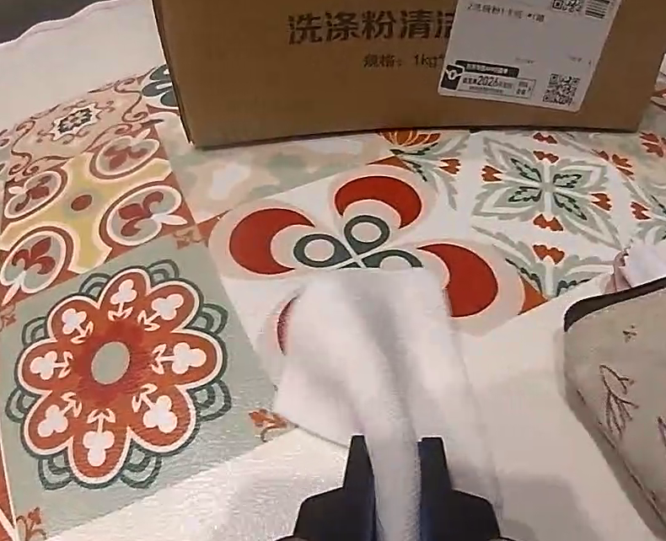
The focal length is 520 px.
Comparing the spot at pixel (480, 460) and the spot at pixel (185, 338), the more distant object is the spot at pixel (185, 338).
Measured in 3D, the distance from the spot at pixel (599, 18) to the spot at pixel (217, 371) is 21 cm.
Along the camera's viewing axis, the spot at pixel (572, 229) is 18 cm out.
